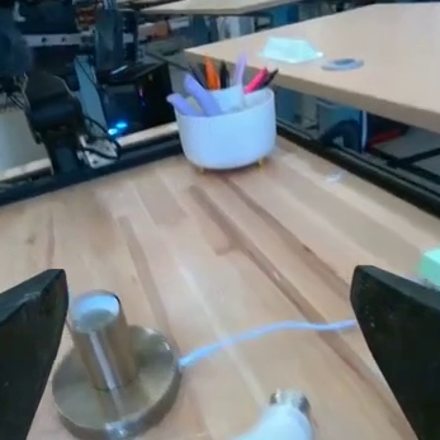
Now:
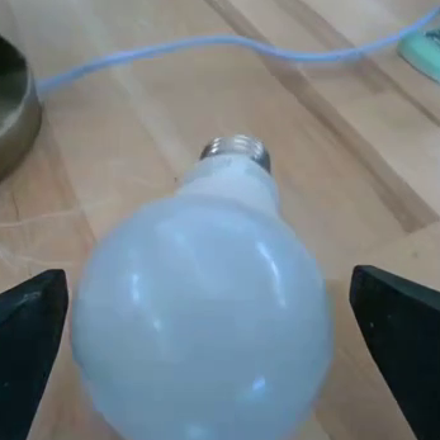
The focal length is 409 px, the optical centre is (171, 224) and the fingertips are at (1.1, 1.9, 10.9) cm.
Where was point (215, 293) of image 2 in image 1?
out of view
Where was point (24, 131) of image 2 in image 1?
[173, 389]
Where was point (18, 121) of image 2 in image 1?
[170, 385]
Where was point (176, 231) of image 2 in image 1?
out of view
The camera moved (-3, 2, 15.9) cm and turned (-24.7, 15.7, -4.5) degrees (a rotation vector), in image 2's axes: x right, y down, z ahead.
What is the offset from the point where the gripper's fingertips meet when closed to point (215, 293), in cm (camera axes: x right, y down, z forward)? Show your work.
Same point in image 1: out of view, so can't triangulate
Estimated depth ≈ 8.5 cm
Right of the camera = (x − centre x) × depth / focal length = (215 − 171) × 8.5 / 409 = 0.9 cm
Down from the camera = (y − centre y) × depth / focal length = (293 − 224) × 8.5 / 409 = 1.4 cm
From the fingertips = (right, down, depth) − fingertips = (0.9, 1.4, 8.5) − (1.1, 1.9, 10.9) = (-0.2, -0.5, -2.4) cm
If I closed now, would that point be between the fingertips? maybe
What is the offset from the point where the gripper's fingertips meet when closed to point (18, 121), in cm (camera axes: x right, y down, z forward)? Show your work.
Same point in image 1: (170, 385)
Lens distortion: small
With the camera's turn undone = (170, 385) rotated by (24.7, -15.7, 4.5) degrees = (52, 198)
Parallax in y = 198 − 121 = 77 px
Pixels from centre = 198 − 224 = -26 px
Depth = (focal length × move down − pixels from centre × move ahead) / parallax = (409 × 2 − (-26) × 15.9) / 77 = (818 − (-413.4)) / 77 = 1231.4 / 77 = 16.0 cm
Right of the camera = (x − centre x) × depth / focal length = (18 − 171) × 16.0 / 409 = -6.0 cm
Down from the camera = (y − centre y) × depth / focal length = (121 − 224) × 16.0 / 409 = -4.0 cm
From the fingertips = (right, down, depth) − fingertips = (-6.0, -4.0, 16.0) − (1.1, 1.9, 10.9) = (-7.1, -5.9, 5.1) cm
If I closed now, would that point be between the fingertips? no
